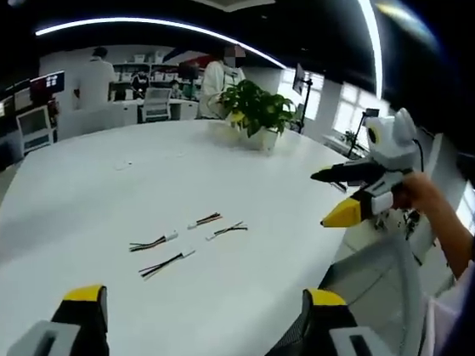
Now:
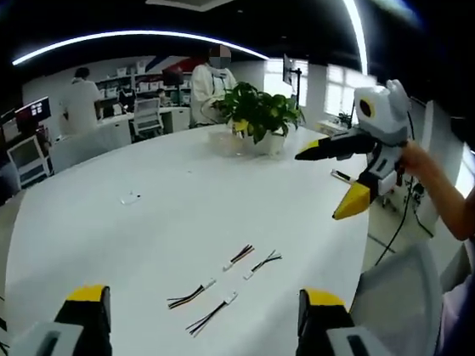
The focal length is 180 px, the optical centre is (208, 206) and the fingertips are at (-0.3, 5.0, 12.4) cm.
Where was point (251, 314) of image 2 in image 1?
[205, 270]
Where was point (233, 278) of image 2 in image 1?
[195, 236]
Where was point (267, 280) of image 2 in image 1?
[228, 245]
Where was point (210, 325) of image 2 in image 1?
[163, 272]
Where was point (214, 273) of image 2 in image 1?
[179, 229]
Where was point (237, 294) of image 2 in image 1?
[195, 250]
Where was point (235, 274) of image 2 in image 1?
[198, 234]
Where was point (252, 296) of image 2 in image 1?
[210, 254]
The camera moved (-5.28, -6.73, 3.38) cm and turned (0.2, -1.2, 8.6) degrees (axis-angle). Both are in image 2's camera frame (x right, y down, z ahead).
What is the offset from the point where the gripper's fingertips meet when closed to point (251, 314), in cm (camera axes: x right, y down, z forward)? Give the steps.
Same point in image 1: (205, 270)
Lens distortion: too large to triangulate
Depth ≈ 24.0 cm
Right of the camera ≈ 6.6 cm
Down from the camera ≈ 17.0 cm
Offset = (right, down, depth) - fingertips = (6.6, 17.0, 24.0) - (-0.3, 5.0, 12.4) = (6.9, 12.0, 11.6) cm
Between the fingers? no
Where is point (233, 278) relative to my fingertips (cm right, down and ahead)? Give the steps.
Same point in image 1: (195, 236)
Lens distortion: too large to triangulate
Depth ≈ 29.9 cm
Right of the camera ≈ 4.3 cm
Down from the camera ≈ 12.7 cm
Offset = (right, down, depth) - fingertips = (4.3, 12.7, 29.9) - (-0.3, 5.0, 12.4) = (4.6, 7.7, 17.5) cm
Between the fingers? no
